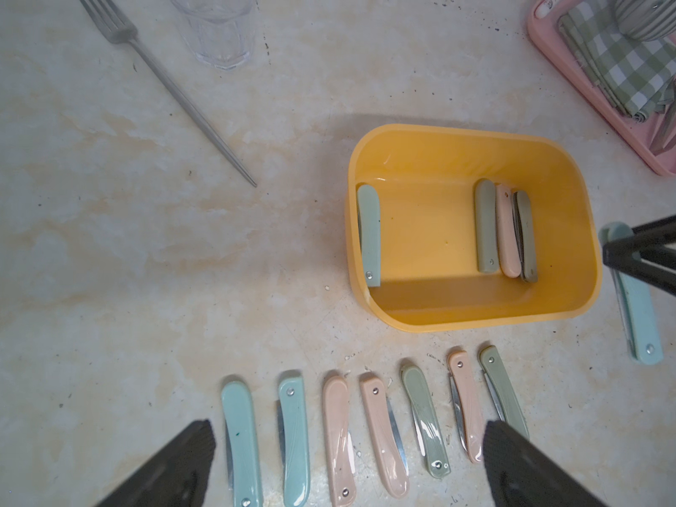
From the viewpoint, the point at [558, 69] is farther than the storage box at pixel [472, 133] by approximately 136 mm.
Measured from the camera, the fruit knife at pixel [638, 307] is 359 mm away.
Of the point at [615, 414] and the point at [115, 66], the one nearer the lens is the point at [115, 66].
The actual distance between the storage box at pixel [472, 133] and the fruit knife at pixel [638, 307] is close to 321 mm.
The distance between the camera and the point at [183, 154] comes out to 262 mm.
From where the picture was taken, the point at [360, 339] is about 268 mm away.
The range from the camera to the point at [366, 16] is 340 mm.
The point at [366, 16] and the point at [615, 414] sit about 519 mm from each other.
